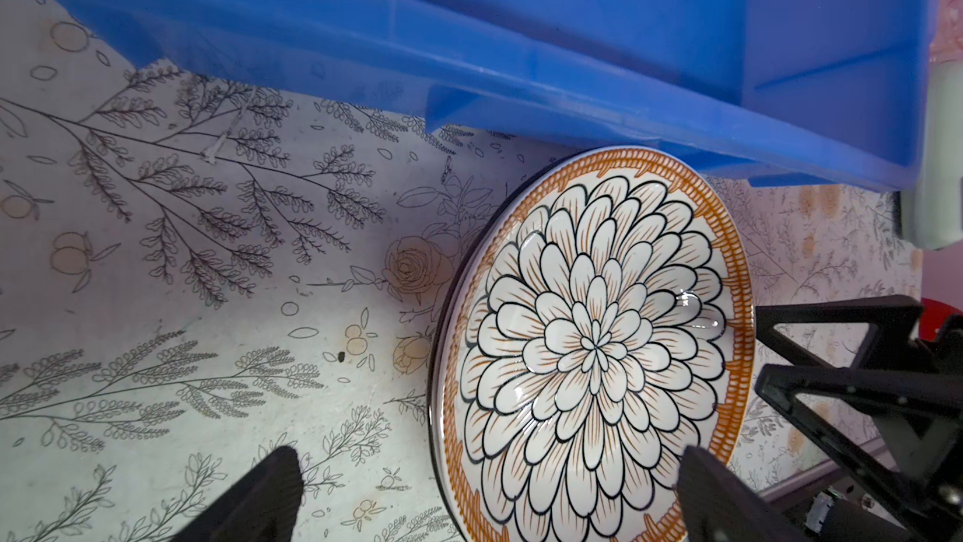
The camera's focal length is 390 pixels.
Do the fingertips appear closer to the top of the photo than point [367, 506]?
Yes.
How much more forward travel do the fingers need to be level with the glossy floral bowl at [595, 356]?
11.0cm.
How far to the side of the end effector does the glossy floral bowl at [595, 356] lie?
6.1cm to the right.
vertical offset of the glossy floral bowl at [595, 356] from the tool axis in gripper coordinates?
6.5cm down.
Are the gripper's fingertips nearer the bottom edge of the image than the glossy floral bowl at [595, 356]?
Yes.
